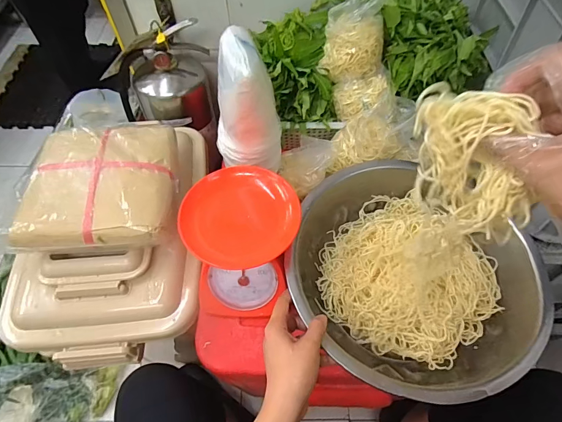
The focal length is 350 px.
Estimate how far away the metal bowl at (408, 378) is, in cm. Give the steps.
Edges: (286, 281), (549, 282)
Physical size ≈ 40.2 cm
Size in the image = √((549 - 286)² + (282 - 281)²) = 263 px
Distance = focal length · physical size / size in the image = 350 · 40.2 / 263 = 53.5 cm
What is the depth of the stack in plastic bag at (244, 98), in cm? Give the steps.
Edges: (240, 26), (239, 165)
Physical size ≈ 20.0 cm
Size in the image = √((240 - 239)² + (165 - 26)²) = 139 px
Distance = focal length · physical size / size in the image = 350 · 20.0 / 139 = 50.4 cm
